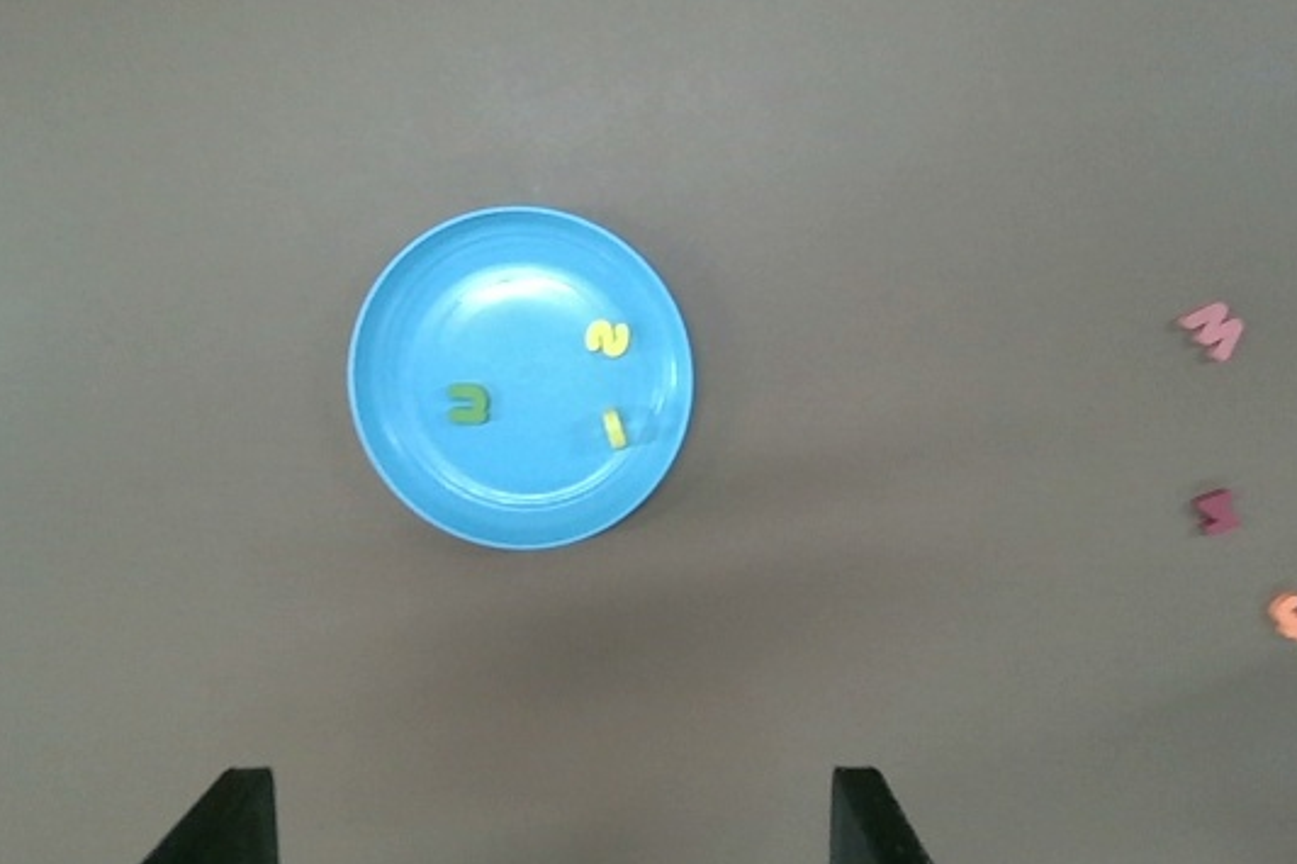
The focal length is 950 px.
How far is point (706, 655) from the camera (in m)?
0.587
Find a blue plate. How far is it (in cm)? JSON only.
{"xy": [524, 419], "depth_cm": 56.2}
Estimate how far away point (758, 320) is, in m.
0.557
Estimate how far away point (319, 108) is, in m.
0.541
